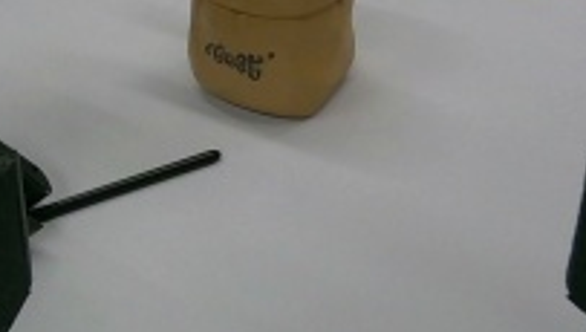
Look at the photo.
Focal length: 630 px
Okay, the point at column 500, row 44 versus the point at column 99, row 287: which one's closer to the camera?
point at column 99, row 287

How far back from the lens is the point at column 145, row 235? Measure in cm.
25.7

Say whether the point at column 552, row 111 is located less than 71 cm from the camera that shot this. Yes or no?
yes

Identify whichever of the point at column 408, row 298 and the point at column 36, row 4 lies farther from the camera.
point at column 36, row 4

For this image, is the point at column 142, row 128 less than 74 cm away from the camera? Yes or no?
yes

